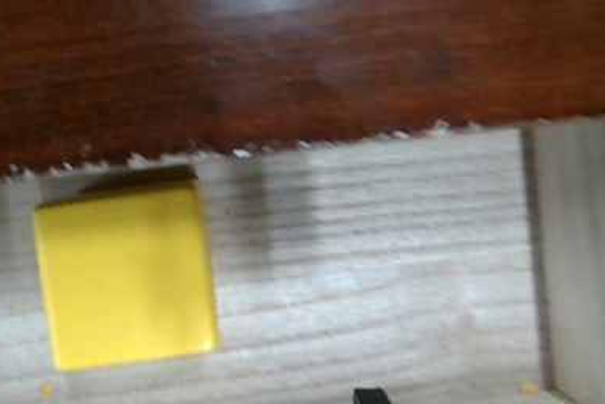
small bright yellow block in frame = yes
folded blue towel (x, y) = not in view
